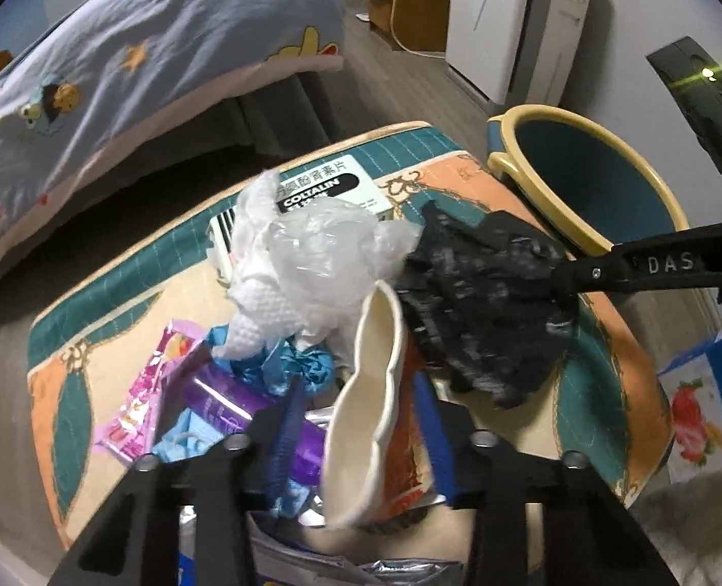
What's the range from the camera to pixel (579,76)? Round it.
The camera is 23in from pixel (579,76).
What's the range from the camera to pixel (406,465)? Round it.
The camera is 5in from pixel (406,465).
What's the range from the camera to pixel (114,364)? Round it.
The camera is 7in from pixel (114,364).
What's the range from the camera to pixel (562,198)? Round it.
The camera is 15in from pixel (562,198).
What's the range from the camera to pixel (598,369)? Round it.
The camera is 7in from pixel (598,369).
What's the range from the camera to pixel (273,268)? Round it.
The camera is 6in from pixel (273,268).
